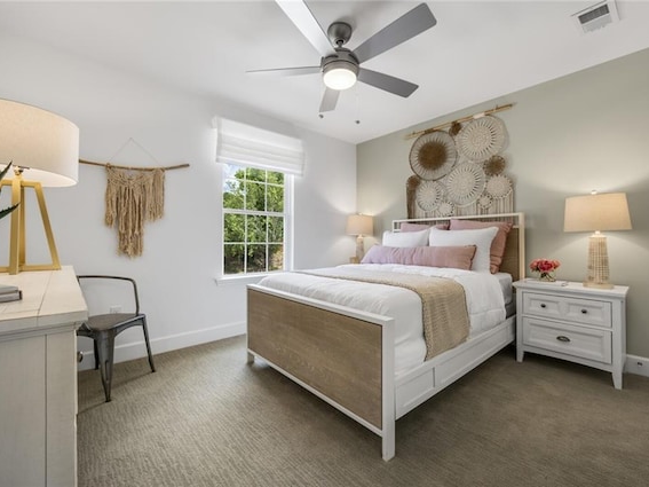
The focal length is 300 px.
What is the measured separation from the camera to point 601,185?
257 cm

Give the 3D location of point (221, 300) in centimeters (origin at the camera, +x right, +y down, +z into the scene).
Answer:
(-112, 62, 326)

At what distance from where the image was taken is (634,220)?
2.41 m

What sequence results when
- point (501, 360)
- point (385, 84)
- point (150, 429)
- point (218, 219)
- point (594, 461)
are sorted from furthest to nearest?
point (218, 219)
point (501, 360)
point (385, 84)
point (150, 429)
point (594, 461)

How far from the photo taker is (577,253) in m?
2.68

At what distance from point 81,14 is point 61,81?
0.66 metres

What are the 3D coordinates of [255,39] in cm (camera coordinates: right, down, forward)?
(-51, -152, 223)

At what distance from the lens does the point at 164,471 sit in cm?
142

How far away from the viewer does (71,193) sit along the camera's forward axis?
96.3 inches

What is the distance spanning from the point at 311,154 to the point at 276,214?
1.00 m

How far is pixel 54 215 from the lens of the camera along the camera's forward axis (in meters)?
2.37

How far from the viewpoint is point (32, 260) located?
2.29 metres

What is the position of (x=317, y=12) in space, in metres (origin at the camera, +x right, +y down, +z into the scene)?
(-0.04, -1.50, 1.95)

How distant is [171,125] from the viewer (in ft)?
9.60

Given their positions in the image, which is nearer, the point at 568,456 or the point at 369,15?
the point at 568,456

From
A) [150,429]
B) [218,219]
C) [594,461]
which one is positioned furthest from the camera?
[218,219]

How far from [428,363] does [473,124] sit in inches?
110

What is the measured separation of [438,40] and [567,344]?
254 cm

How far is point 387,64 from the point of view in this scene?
8.38 ft

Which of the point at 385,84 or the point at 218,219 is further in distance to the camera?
the point at 218,219

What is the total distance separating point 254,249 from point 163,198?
3.78 feet

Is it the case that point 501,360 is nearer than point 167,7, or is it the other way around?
point 167,7

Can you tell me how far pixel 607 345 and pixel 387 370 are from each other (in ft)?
6.17
